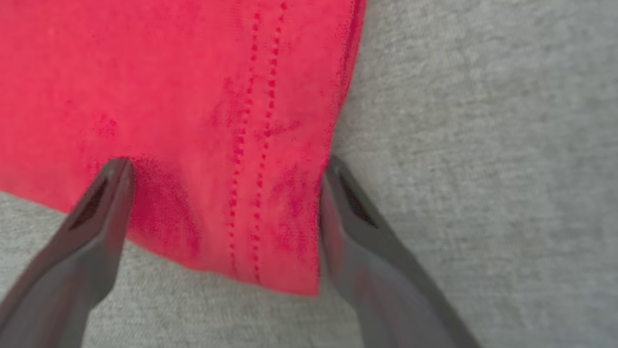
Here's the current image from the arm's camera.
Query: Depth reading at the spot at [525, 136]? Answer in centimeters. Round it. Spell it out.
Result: nine centimetres
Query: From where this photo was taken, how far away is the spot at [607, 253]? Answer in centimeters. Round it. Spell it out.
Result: eight centimetres
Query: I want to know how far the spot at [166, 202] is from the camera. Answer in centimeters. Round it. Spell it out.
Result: ten centimetres
